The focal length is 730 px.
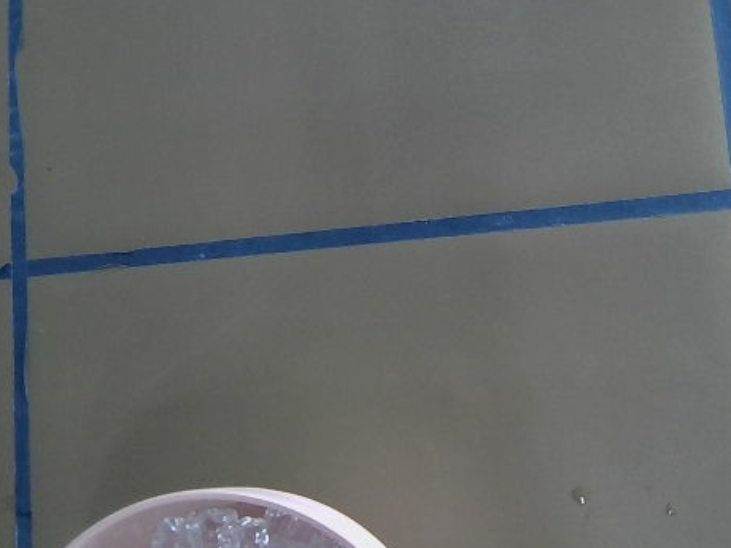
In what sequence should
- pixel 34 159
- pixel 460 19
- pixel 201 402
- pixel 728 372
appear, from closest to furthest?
pixel 728 372, pixel 460 19, pixel 201 402, pixel 34 159

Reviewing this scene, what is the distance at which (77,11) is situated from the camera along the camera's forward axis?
1.461 feet

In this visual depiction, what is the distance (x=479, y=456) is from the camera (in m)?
0.383

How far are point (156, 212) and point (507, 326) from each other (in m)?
0.209

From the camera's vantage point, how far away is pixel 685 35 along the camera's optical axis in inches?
14.41

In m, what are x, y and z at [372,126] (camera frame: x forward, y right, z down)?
(0.402, 0.004, -0.082)

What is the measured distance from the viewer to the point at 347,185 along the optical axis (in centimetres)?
40.4

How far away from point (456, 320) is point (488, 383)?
0.037m

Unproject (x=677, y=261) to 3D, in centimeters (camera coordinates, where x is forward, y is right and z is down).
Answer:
(36.4, 15.8, -0.6)

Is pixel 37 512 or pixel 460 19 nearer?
pixel 460 19

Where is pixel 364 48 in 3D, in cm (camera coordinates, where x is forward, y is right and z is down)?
(40.4, -0.1, -12.6)

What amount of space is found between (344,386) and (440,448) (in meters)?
0.061

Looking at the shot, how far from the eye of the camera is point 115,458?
428 mm

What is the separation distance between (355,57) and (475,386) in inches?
7.54

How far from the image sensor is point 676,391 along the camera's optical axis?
36.2 cm

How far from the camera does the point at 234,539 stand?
0.361 m

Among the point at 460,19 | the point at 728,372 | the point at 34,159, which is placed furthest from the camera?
the point at 34,159

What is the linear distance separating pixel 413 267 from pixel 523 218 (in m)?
0.064

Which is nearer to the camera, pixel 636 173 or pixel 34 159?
pixel 636 173

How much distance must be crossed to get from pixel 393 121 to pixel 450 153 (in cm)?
3.7

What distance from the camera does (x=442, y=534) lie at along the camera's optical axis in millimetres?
385

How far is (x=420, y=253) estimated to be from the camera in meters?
0.394

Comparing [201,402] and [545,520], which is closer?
[545,520]
